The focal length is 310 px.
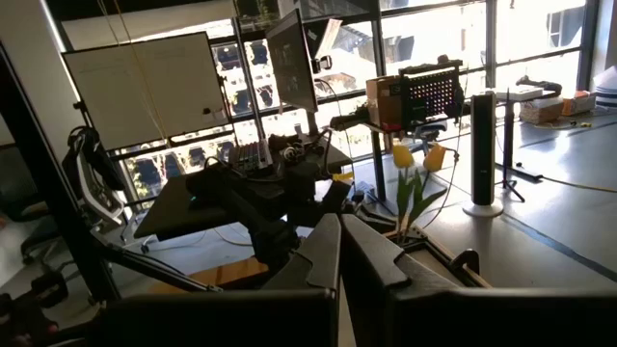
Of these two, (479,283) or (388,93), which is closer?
(479,283)

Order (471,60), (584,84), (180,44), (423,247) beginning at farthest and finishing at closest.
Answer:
(584,84), (471,60), (180,44), (423,247)

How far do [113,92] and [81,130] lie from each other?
2.656 feet

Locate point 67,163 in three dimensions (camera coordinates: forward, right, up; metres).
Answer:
(2.100, -1.682, 0.069)

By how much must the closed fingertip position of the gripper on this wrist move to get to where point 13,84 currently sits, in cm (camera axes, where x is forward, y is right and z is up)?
(39.0, -49.8, 16.3)

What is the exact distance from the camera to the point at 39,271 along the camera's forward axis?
2.765 metres

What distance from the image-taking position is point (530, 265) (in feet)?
6.078

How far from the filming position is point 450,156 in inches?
140.01

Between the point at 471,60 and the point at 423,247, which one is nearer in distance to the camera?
the point at 423,247

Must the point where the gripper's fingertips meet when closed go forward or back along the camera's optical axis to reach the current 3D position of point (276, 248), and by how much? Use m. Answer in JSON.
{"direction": "forward", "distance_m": 0.569}

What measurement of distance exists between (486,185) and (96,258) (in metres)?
2.537

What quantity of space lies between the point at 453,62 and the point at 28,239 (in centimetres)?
323.1

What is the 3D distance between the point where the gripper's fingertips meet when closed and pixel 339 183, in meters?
0.479

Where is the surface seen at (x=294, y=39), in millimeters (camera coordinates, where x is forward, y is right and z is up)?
(1096, -71, 475)

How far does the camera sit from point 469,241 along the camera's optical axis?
2166mm

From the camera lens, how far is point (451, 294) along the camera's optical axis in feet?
0.128

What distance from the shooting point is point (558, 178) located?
2.766 meters

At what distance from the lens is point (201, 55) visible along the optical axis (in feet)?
9.762

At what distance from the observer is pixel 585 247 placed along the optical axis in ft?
6.281

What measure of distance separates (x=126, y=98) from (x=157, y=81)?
0.319 m

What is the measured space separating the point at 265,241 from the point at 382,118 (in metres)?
1.903

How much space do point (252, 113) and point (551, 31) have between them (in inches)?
164.50

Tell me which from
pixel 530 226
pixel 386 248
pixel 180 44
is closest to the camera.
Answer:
pixel 386 248

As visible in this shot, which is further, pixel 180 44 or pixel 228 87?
pixel 228 87

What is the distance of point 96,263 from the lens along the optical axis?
615 mm

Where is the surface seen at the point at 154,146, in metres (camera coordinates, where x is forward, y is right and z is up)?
(3.146, -1.623, 0.279)

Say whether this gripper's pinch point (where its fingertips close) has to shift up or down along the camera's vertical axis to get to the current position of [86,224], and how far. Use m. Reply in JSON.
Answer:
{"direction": "down", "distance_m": 0.079}
